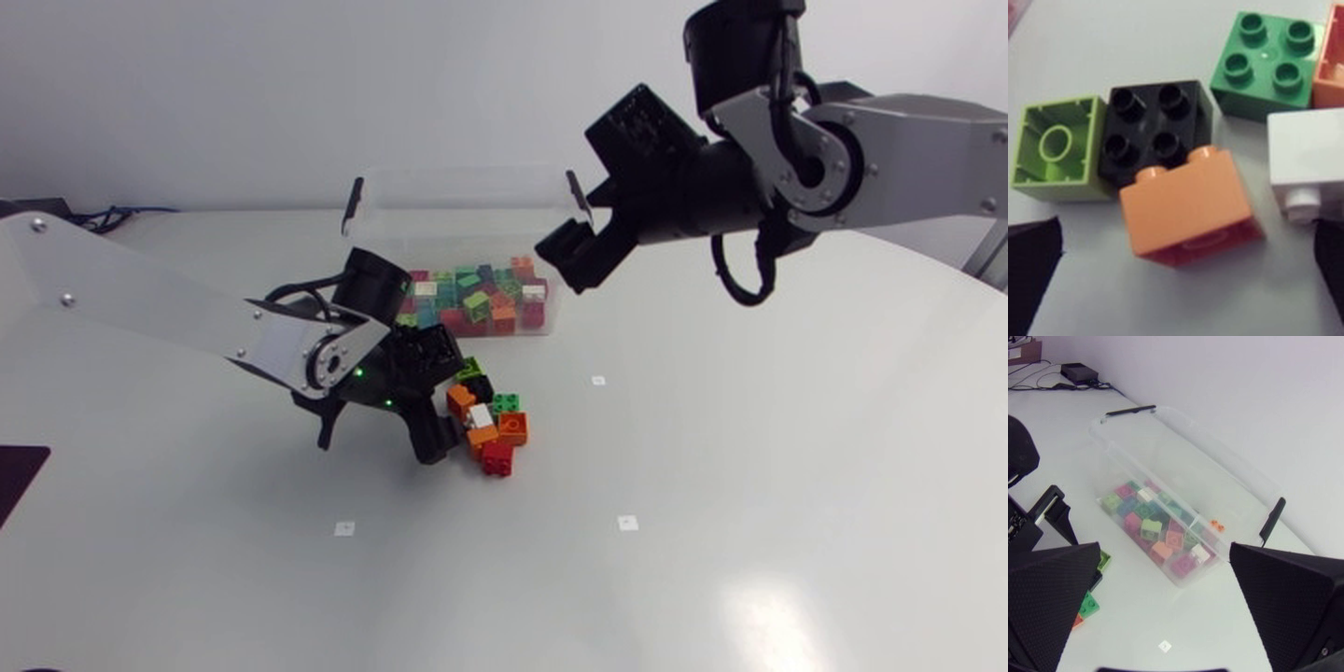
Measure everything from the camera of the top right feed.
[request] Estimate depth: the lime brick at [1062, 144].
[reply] 0.14m
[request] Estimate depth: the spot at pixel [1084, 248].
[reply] 0.14m
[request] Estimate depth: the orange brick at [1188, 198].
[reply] 0.10m
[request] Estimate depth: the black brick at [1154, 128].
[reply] 0.13m
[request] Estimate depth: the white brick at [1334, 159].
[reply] 0.09m
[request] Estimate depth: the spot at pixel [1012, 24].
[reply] 0.19m
